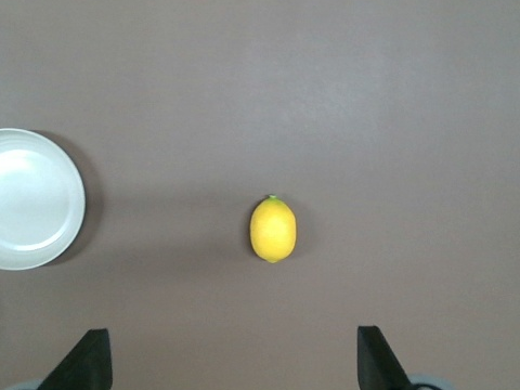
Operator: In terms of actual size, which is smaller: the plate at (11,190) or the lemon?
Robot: lemon
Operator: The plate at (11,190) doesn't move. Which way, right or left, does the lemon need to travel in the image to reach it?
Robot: left
